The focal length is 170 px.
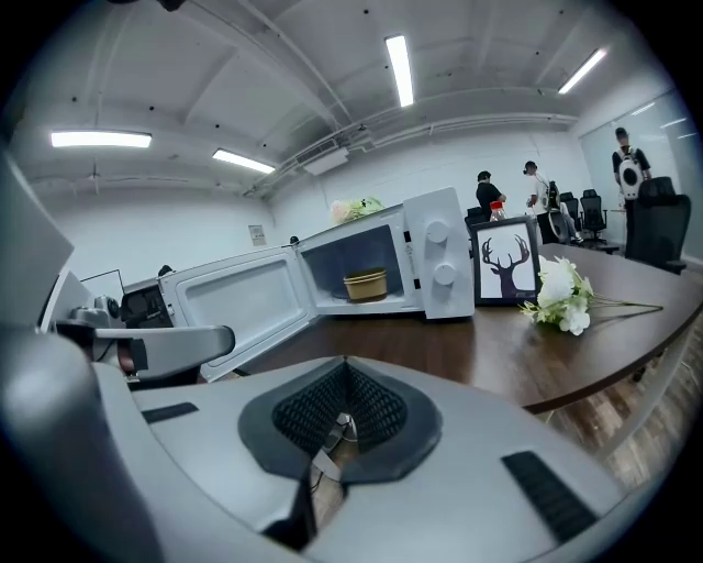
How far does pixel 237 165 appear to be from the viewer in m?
2.703

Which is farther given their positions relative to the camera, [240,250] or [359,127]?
[240,250]

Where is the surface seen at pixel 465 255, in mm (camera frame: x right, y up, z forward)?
(203, 39, 260)

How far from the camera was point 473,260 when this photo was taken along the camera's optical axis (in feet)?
1.177

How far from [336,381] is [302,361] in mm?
271

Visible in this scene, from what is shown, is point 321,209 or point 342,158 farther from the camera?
point 321,209

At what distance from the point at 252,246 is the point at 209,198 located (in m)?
1.570

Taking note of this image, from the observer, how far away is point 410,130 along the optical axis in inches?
95.12

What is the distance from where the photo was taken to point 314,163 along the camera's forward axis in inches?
120.87

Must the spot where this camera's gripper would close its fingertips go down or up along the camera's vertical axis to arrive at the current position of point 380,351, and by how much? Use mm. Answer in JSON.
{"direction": "down", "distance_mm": 85}

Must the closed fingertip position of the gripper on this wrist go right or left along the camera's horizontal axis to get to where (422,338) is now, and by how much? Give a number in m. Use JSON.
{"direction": "right", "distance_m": 0.145}

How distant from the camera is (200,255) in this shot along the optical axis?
270.5 cm

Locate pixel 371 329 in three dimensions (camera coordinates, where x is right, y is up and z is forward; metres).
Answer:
(0.050, -0.123, 0.385)

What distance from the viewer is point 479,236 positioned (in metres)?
0.350

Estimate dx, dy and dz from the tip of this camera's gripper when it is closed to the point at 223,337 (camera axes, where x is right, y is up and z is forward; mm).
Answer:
(-102, 2, 11)

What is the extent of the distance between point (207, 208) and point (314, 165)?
8.474 feet

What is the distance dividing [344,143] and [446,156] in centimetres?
210.1

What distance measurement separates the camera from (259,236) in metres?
4.112

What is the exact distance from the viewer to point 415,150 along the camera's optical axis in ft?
9.214

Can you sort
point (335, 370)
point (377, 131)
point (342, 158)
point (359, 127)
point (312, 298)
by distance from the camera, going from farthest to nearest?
point (342, 158) → point (377, 131) → point (359, 127) → point (312, 298) → point (335, 370)

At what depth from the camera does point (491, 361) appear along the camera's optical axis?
0.180 m

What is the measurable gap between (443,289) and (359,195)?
376.3 centimetres

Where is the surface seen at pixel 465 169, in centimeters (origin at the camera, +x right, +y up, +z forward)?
(228.2, 215.1, 258.0)

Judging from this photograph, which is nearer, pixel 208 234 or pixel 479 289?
pixel 479 289

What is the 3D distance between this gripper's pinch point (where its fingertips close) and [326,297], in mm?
474

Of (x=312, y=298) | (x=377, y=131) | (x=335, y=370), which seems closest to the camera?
(x=335, y=370)

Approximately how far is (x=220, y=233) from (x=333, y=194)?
2800 mm
